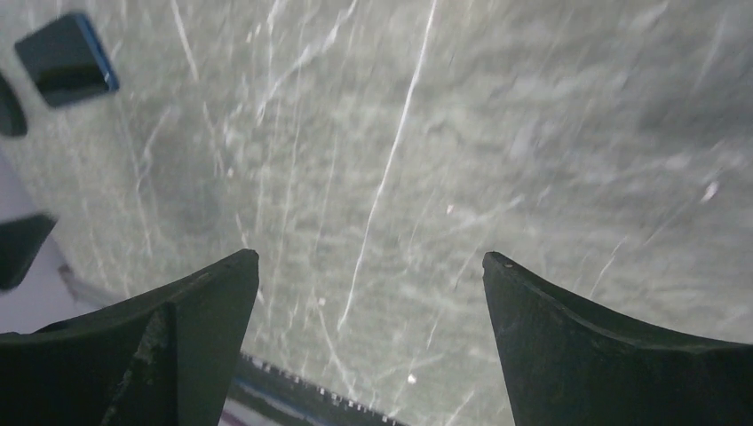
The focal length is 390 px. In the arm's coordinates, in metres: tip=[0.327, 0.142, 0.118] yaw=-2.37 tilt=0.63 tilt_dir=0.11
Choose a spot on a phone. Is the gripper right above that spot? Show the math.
Phone: at (61, 52)
Spot straight below the gripper: (463, 169)
Offset right in the picture ~ -0.404 m
Offset up in the picture ~ 0.047 m
Picture right, in the arm's axes = (cos(yaw), sin(yaw)) = (cos(-2.37), sin(-2.37)) = (-0.717, -0.697)
Picture up, in the arm's axes = (-sin(yaw), cos(yaw)) = (0.697, -0.717)
Move = offset right * picture right + offset up * picture up = -0.404 * (-0.717, -0.697) + 0.047 * (0.697, -0.717) = (0.322, 0.248) m
New position = tip + move = (0.327, 0.142) + (0.322, 0.248) = (0.649, 0.390) m
Distance to move = sqrt(0.322**2 + 0.248**2) = 0.406 m
Lined up (within 0.02 m)? 0.406 >= 0.02, so no
